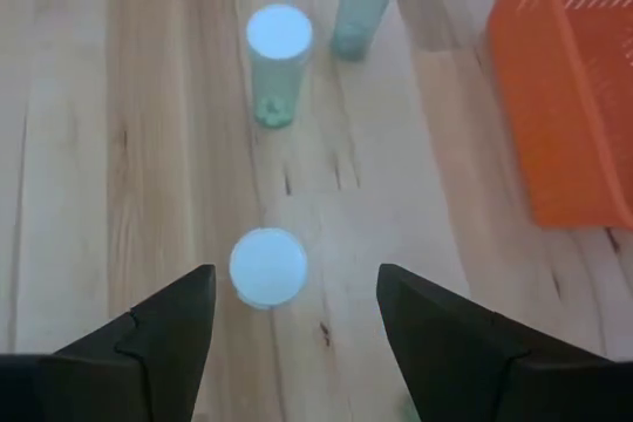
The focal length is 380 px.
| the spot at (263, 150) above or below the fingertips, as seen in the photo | above |
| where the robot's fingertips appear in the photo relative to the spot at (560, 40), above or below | below |
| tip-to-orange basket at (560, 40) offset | 11.6 cm to the right / 6.8 cm up / 8.0 cm forward |
